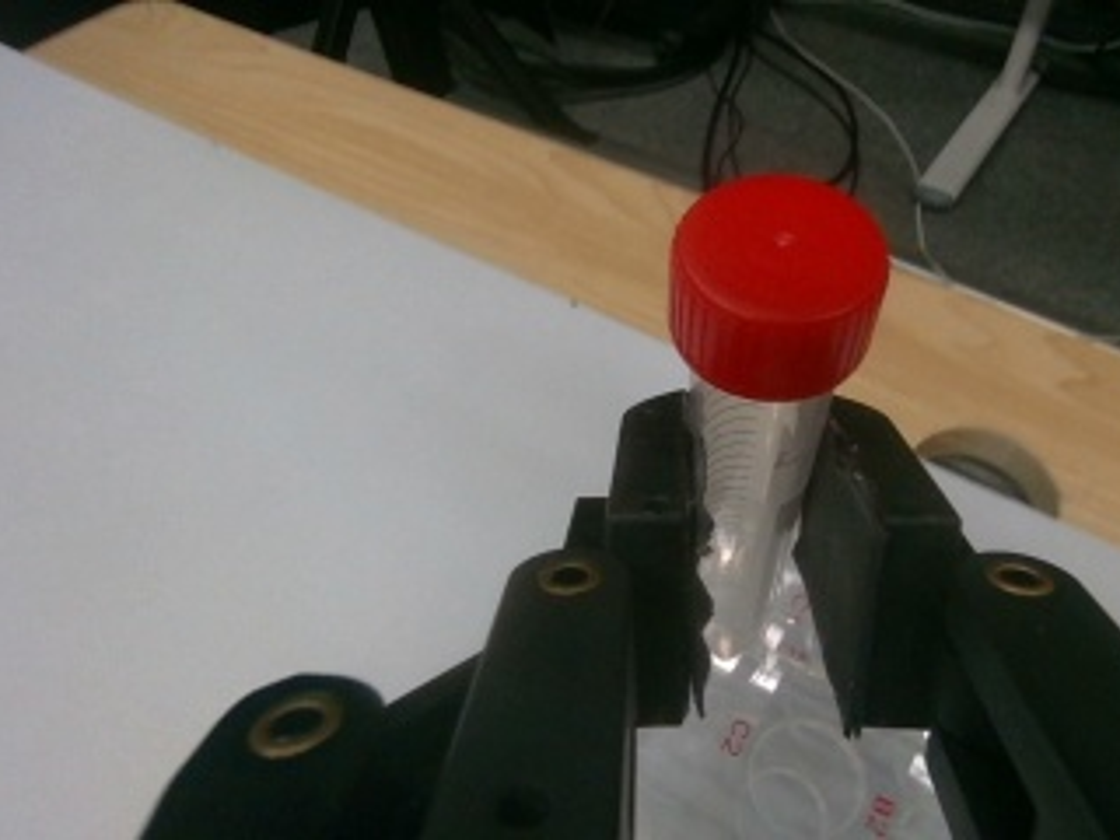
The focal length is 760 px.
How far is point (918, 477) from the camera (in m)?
0.08
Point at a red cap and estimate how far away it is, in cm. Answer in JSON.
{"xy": [782, 271], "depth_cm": 5.8}
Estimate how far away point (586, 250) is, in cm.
32.2
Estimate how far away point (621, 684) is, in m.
0.06
